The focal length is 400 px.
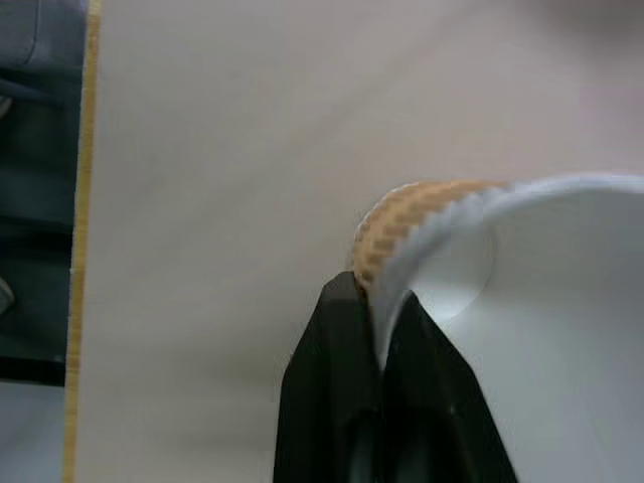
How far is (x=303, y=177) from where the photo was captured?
0.144 metres

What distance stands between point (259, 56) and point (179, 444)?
155mm

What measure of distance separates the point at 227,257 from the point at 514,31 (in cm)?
13.3

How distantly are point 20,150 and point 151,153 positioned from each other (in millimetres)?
855

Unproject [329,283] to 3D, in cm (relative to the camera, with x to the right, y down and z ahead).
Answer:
(0.3, 0.9, 8.4)

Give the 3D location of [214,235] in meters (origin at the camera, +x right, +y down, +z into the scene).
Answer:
(-0.037, -0.002, 0.145)

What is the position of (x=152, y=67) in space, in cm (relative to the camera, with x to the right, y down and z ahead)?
(-5.3, -5.6, 12.6)

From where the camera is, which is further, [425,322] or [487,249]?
[487,249]

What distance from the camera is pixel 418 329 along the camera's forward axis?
0.067m

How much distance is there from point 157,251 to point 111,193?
25 millimetres

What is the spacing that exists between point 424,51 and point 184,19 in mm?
81

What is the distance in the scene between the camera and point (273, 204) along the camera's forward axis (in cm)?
14.5

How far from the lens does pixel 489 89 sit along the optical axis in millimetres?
146

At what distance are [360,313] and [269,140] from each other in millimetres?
87

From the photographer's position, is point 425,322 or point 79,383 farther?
point 79,383

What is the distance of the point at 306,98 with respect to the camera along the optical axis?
13.6cm

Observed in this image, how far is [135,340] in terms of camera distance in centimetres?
15.1

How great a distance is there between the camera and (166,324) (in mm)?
151

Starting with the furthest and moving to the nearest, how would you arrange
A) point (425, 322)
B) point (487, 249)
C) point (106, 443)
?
1. point (106, 443)
2. point (487, 249)
3. point (425, 322)

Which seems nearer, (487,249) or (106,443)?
(487,249)

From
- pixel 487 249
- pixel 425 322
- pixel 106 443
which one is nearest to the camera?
pixel 425 322

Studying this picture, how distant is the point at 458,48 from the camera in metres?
0.140

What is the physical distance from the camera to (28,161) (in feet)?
2.582
